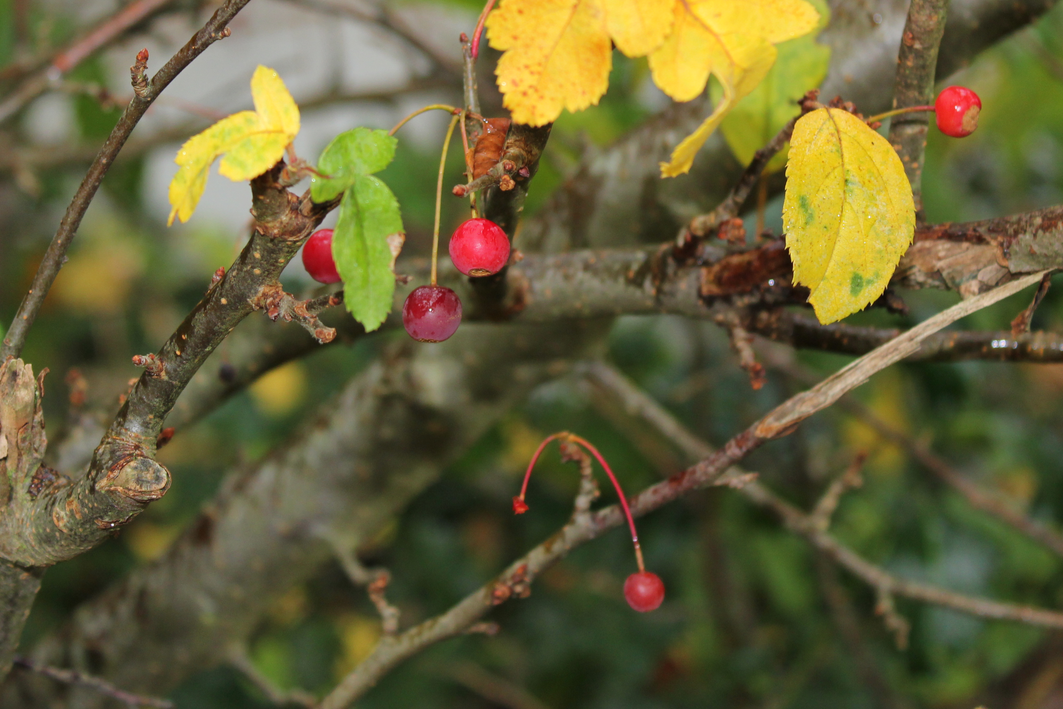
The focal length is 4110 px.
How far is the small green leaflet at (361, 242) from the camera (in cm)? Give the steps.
Endpoints: (351, 129), (366, 331)
Physical span ≈ 2.8 cm
Span in the image = sqrt((366 - 351)^2 + (331 - 129)^2) = 203 px
Depth = focal length * physical span / span in the image = 4110 * 2.8 / 203 = 56.7 cm
